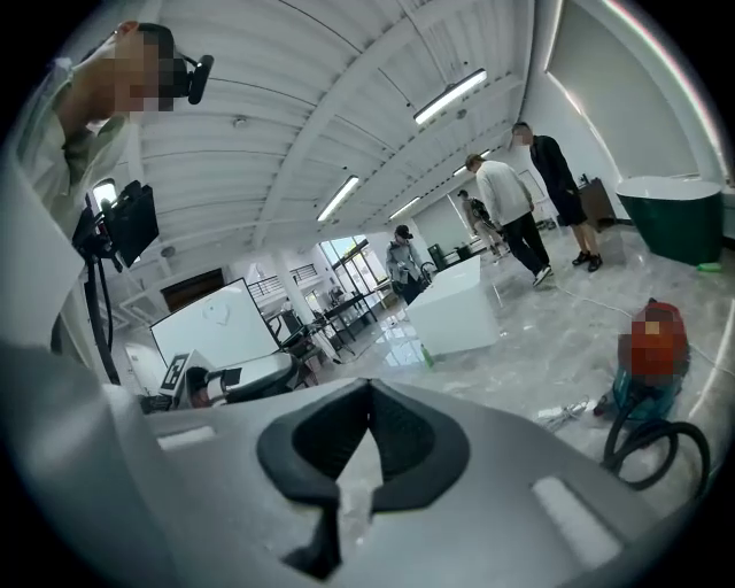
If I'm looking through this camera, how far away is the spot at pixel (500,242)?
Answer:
Maybe 3.39 m.
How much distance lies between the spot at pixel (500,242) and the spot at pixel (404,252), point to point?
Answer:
Approximately 2.78 m.
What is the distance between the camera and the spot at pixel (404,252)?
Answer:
Estimated at 2.40 m.
